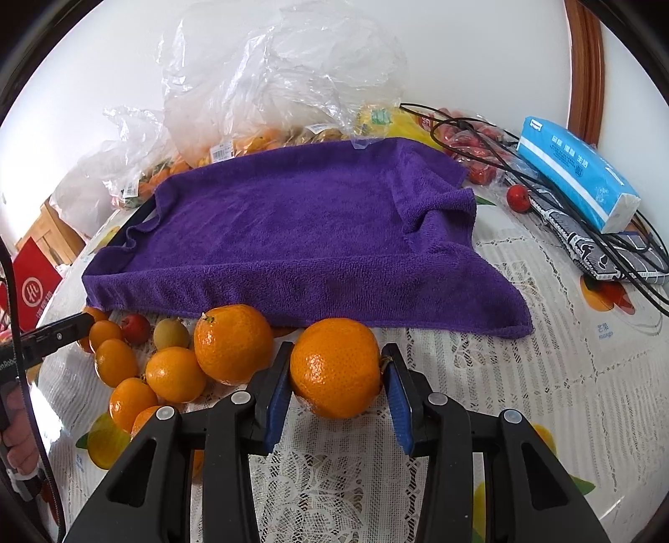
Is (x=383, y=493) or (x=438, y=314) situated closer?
(x=383, y=493)

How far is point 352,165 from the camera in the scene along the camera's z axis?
0.876 feet

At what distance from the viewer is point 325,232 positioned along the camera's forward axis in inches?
7.85

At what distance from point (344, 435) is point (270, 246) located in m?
0.146

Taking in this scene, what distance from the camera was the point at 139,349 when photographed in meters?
0.147

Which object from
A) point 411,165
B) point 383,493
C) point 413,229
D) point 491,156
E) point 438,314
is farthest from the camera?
point 491,156

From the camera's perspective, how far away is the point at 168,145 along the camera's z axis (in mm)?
277

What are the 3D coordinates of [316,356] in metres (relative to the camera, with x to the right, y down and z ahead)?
(-0.009, 0.027, 0.094)

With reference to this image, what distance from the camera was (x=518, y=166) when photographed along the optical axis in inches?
8.24

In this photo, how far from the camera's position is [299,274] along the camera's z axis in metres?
0.129

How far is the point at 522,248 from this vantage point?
6.44 inches

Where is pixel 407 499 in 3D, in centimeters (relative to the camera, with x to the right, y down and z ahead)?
(2.9, 9.3, 8.0)

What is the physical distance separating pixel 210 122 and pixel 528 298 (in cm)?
42.3

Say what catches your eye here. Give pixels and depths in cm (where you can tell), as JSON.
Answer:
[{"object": "purple towel", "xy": [301, 233], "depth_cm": 20.2}, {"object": "blue tissue pack", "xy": [577, 171]}]

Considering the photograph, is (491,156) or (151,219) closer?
(491,156)

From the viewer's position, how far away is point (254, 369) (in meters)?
0.115

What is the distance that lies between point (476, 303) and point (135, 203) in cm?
51.1

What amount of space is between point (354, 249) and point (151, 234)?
0.251 m
